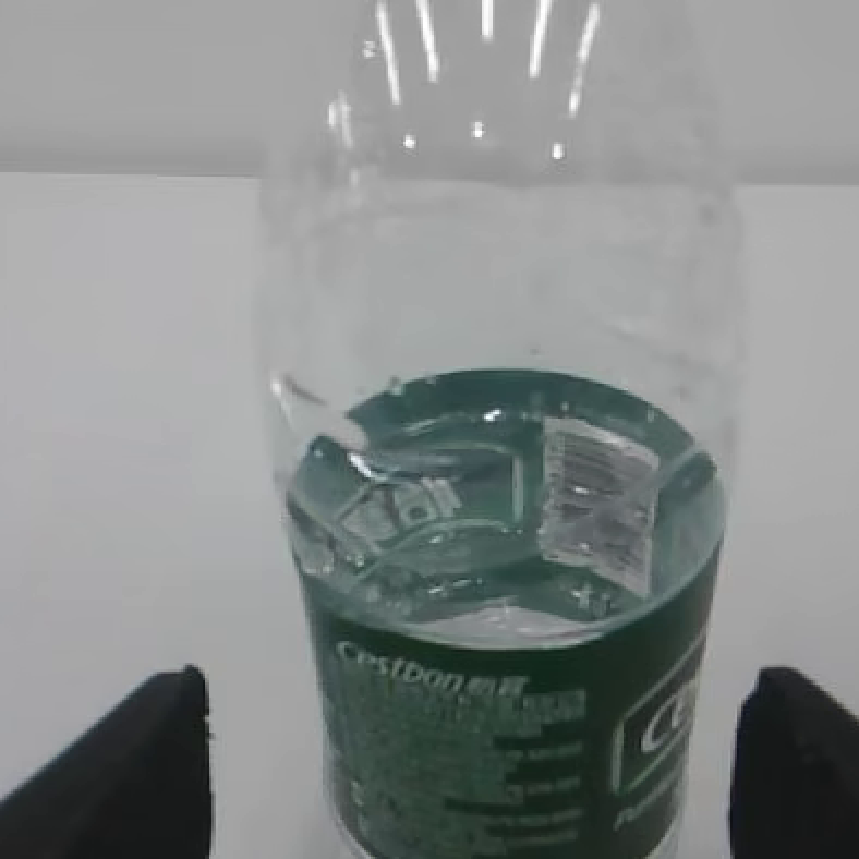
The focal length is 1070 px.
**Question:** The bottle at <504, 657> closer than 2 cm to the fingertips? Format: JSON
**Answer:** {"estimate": true}

